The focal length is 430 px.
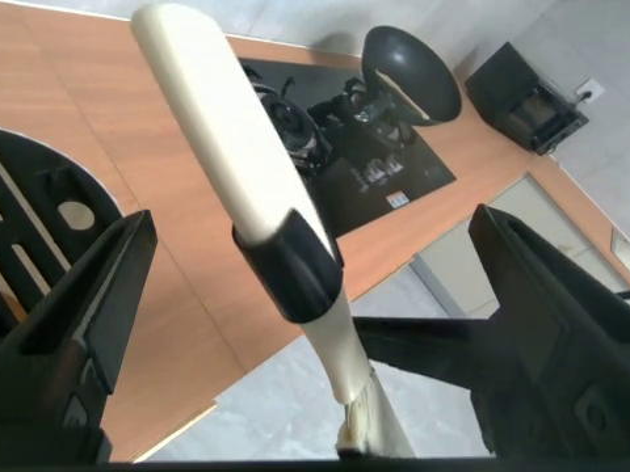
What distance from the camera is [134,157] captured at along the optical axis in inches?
19.23

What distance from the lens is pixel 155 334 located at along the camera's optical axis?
0.39 m

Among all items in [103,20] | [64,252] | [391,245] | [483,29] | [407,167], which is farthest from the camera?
[483,29]

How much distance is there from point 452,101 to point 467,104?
622mm

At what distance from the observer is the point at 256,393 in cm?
140.0

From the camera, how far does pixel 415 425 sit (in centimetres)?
173.4

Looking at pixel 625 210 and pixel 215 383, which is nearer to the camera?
pixel 215 383

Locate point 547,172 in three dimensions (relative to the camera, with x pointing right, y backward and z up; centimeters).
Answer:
(87.0, -167.3, 23.8)

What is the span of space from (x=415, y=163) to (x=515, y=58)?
0.88 metres

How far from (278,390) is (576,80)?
5.192 ft

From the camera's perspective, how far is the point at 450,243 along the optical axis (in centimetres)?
199.4

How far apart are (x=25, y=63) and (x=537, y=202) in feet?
5.21

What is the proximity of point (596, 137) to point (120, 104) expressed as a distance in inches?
69.92

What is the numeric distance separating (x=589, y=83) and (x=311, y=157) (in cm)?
145.4

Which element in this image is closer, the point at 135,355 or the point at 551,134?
the point at 135,355

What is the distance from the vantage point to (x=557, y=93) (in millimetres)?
1523

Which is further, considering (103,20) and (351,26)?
(351,26)

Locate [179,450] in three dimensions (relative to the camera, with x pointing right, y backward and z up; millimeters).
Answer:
(-370, -1128, -584)

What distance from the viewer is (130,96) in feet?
1.77

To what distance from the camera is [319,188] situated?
2.291ft

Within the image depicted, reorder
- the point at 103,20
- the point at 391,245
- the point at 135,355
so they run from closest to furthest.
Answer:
the point at 135,355, the point at 103,20, the point at 391,245

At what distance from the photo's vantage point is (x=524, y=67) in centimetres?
153.2

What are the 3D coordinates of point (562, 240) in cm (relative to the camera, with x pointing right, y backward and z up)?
(87.2, -157.8, -1.7)
